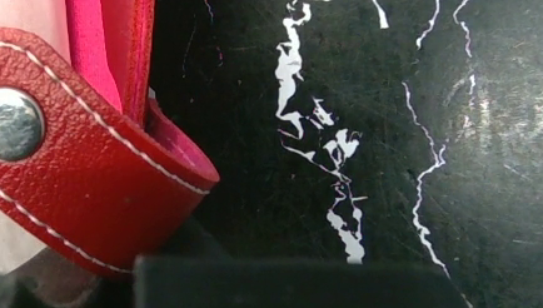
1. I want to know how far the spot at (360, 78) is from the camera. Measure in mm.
Roughly 131 millimetres
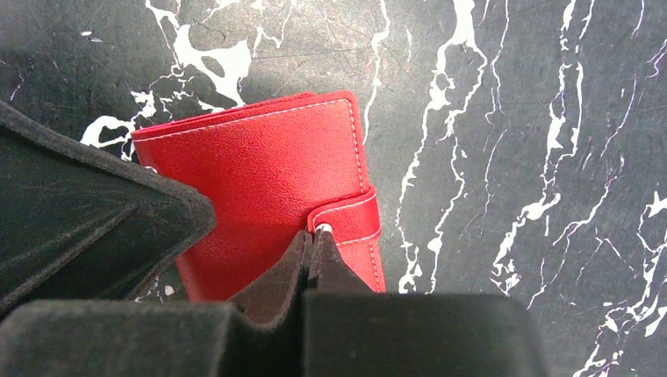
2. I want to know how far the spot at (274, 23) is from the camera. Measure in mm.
Roughly 144 millimetres
